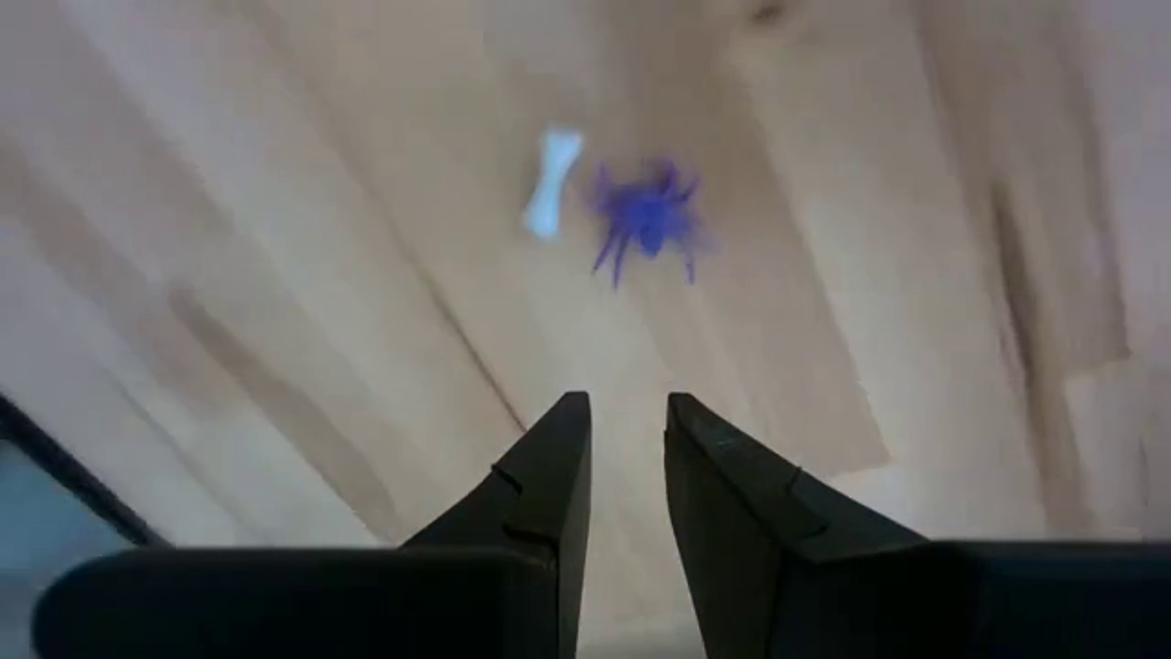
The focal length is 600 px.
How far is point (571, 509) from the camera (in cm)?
6.8
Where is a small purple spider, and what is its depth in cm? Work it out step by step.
Position in the image: (644, 209)
Opposite edges: (610, 224), (698, 224)
Size in pixels = 698 - 610 = 88 px
Actual size ≈ 2.1 cm
Distance = focal length · actual size / size in pixels = 600 · 2.1 / 88 = 14.3 cm
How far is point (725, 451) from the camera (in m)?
0.081
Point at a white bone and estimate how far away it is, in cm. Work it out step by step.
Position in the image: (562, 143)
Opposite edges: (535, 234), (566, 131)
Size in pixels = √((566 - 535)² + (234 - 131)²) = 108 px
Actual size ≈ 2.6 cm
Distance = focal length · actual size / size in pixels = 600 · 2.6 / 108 = 14.4 cm
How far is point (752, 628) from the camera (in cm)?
6.9
